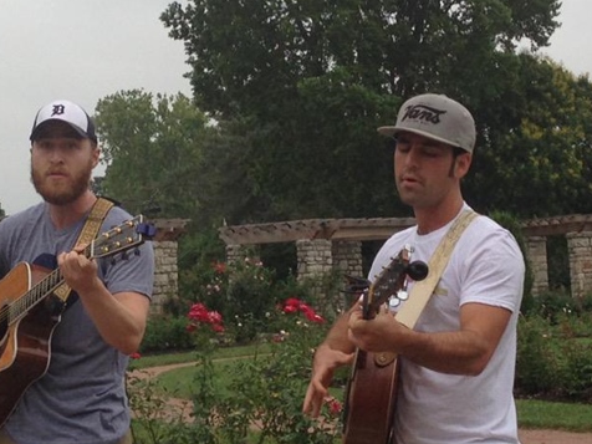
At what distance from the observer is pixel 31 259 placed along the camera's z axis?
364 cm

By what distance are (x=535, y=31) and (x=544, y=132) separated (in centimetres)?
296

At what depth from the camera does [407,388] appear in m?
3.02

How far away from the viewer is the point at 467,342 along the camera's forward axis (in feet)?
9.25

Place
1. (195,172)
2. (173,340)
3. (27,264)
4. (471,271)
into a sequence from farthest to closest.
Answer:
(195,172), (173,340), (27,264), (471,271)

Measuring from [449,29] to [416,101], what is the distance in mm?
31233

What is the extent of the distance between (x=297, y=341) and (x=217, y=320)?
86 cm

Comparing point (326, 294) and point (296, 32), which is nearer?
point (326, 294)

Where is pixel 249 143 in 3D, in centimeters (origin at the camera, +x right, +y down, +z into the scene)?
(-152, -256, 4067)

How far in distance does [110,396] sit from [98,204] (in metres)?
0.55

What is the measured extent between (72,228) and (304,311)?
21.9ft

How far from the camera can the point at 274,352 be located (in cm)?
970

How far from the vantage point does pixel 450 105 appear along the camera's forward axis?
3069 mm

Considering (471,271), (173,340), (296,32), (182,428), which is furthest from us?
(296,32)

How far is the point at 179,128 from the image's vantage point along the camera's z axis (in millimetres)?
70018

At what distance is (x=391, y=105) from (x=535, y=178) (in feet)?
17.4

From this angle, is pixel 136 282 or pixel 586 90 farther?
pixel 586 90

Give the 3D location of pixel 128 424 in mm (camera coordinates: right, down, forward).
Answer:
(-478, 579, 3554)

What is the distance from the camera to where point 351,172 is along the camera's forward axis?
34.7 m

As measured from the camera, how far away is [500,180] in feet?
116

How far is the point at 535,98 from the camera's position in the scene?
1436 inches

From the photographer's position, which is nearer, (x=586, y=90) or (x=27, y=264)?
(x=27, y=264)

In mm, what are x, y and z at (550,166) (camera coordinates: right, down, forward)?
(7198, -1585, 35436)
